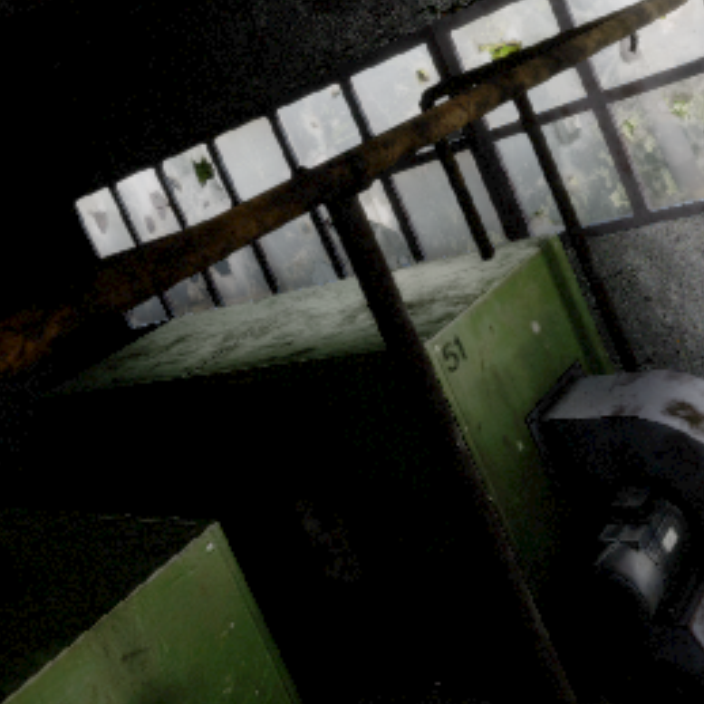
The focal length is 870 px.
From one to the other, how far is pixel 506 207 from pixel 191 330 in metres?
3.96

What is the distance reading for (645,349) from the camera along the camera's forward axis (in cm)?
848

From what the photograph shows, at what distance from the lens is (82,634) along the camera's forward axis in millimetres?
4340

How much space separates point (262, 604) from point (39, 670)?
533 cm

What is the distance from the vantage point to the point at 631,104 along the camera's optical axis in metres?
33.5

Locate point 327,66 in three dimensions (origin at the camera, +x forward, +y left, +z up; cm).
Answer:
(921, 26, 320)

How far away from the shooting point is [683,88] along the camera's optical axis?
28941 mm

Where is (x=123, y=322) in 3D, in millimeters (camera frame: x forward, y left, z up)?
(14596, 3691, 641)

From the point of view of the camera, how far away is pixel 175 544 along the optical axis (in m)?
4.80

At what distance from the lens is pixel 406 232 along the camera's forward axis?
32.0ft

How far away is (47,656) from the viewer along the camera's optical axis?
14.1 ft

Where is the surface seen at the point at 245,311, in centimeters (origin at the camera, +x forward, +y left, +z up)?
(999, 117, 56)

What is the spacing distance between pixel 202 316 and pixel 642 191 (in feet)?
18.3

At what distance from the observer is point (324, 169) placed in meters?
2.90

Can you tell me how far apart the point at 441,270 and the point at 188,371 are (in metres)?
2.55

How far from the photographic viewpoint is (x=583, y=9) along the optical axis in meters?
35.8

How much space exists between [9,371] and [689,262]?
6819 millimetres

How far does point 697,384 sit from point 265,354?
351cm
